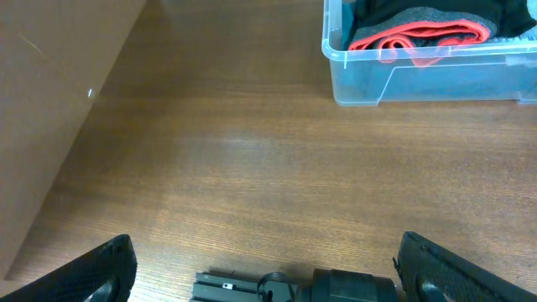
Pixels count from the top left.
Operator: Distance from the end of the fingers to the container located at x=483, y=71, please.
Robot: 420 mm
